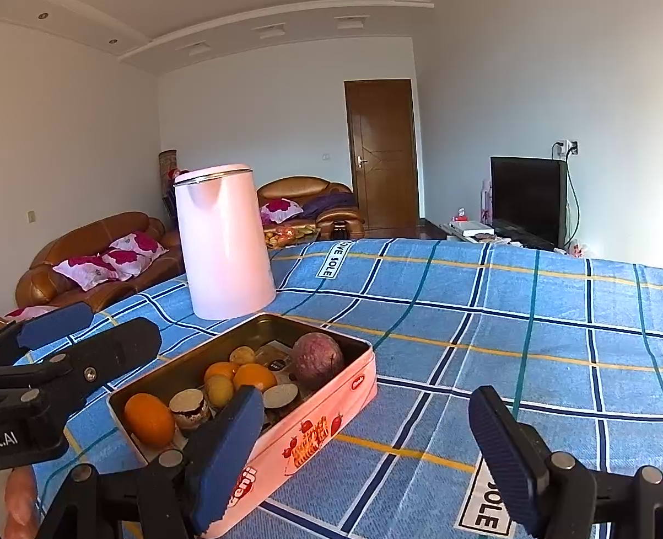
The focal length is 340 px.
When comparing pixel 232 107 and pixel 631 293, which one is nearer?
pixel 631 293

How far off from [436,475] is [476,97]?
292.6 centimetres

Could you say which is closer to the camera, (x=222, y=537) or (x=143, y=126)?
(x=222, y=537)

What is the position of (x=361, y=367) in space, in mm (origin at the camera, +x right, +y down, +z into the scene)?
(23, 77, 258)

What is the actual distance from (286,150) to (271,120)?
459mm

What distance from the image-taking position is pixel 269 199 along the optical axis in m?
3.85

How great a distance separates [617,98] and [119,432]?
71.70 inches

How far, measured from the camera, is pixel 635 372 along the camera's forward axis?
0.22 m

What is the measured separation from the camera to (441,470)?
0.19 metres

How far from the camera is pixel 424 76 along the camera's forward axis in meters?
3.63

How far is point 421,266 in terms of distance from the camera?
47.9 cm

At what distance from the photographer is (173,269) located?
102.22 inches

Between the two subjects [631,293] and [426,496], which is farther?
[631,293]

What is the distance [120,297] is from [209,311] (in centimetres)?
184.7

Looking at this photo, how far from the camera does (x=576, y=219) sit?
1407 millimetres

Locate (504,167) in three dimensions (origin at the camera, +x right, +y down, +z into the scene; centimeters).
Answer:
(104.1, -65.1, 182.3)

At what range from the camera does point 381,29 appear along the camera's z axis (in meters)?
3.52

